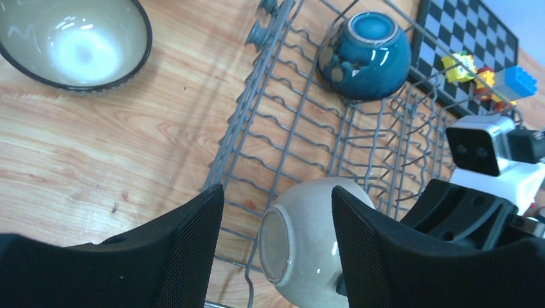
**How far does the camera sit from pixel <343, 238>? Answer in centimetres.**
12

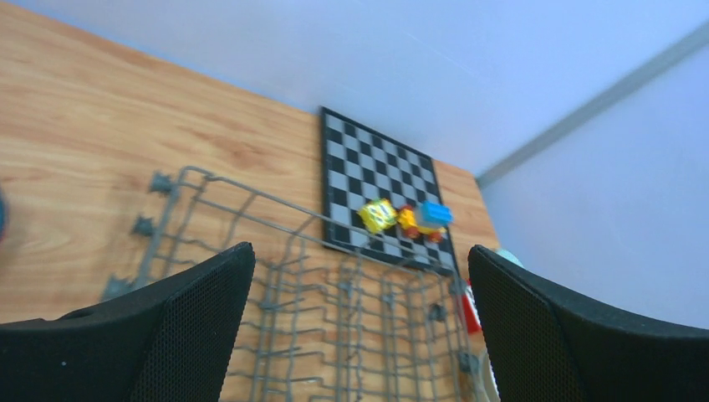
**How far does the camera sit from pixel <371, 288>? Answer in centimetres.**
60

